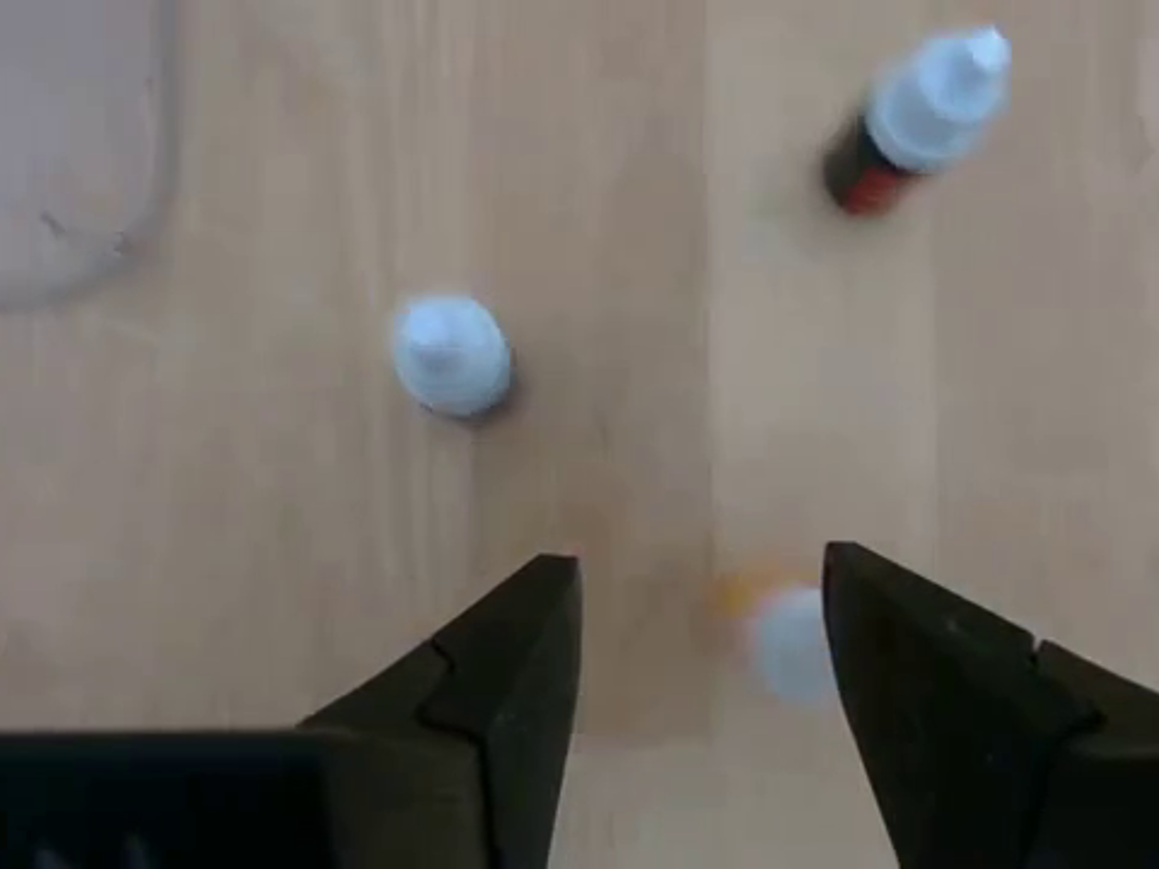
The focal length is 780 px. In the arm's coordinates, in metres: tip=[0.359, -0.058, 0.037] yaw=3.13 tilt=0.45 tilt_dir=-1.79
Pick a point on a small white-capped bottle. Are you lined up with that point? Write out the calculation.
Small white-capped bottle: at (933, 105)
Going straight down, the gripper lands at: (660, 546)
Gap right in the image ≈ 0.038 m
Gap up in the image ≈ 0.071 m
Image right, in the arm's axes = (cos(yaw), sin(yaw)) = (cos(3.13), sin(3.13)) = (-1.000, 0.012)
Image up, in the arm's axes = (-sin(yaw), cos(yaw)) = (-0.012, -1.000)
Move = gap right × image right + gap up × image up = 0.038 × (-1.000, 0.012) + 0.071 × (-0.012, -1.000) = (-0.039, -0.071) m
New position = tip + move = (0.359, -0.058) + (-0.039, -0.071) = (0.320, -0.129) m
Length of the move = √((-0.039)² + (-0.071)²) = 0.081 m
Lined up (within 0.02 m)? 0.081 ≥ 0.02, so no
